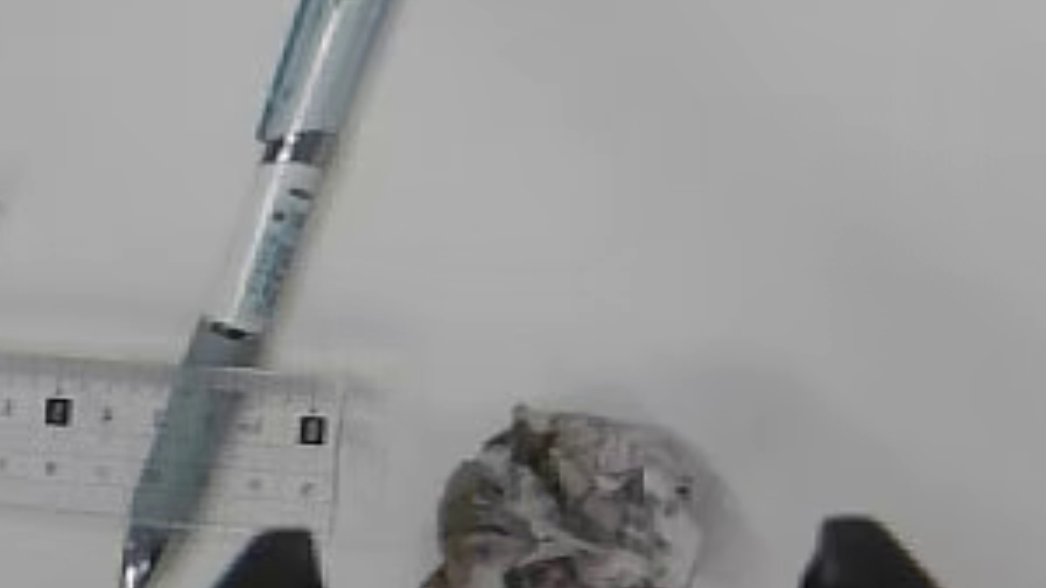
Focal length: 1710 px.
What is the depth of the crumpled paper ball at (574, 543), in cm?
30.5
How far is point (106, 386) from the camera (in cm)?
32.2
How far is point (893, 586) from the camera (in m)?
0.10
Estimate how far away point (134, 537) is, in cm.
32.7
